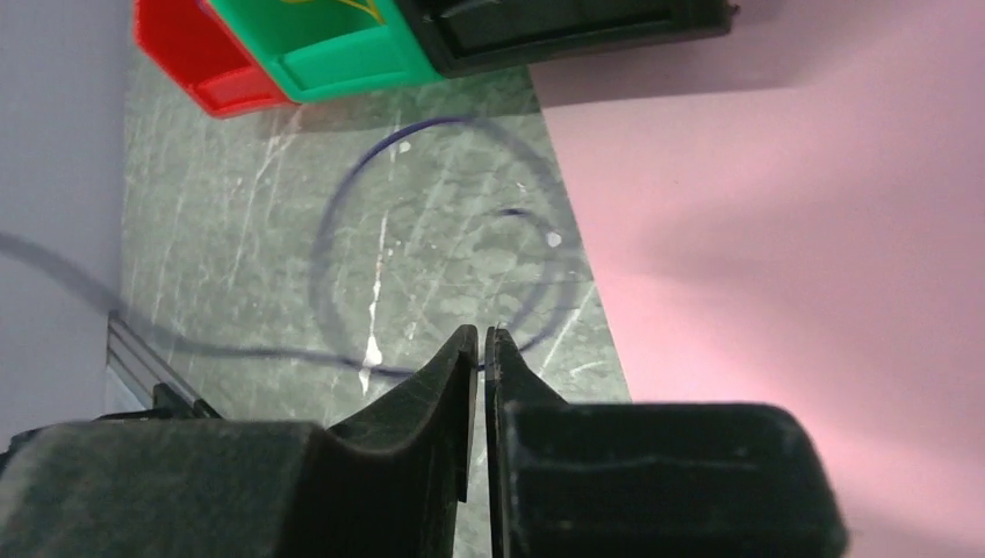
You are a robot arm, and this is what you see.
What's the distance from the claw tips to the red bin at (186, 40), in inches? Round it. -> Distance is 13 inches.
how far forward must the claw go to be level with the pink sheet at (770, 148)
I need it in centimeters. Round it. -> Around 6 centimeters to go.
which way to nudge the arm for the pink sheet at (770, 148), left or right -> My answer: right.
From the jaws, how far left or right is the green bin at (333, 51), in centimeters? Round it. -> Probably 8 centimeters left.
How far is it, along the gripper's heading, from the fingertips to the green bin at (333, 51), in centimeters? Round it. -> Estimated 16 centimeters.
